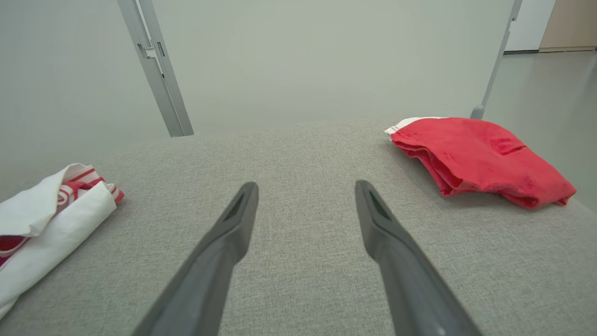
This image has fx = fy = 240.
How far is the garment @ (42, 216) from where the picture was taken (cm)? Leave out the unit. 19.4
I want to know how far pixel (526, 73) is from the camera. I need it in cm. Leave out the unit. 267.6
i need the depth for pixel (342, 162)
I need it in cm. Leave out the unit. 32.4
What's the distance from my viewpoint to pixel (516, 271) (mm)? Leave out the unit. 193
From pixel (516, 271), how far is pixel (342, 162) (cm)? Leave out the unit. 20.1
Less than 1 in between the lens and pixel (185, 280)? nope
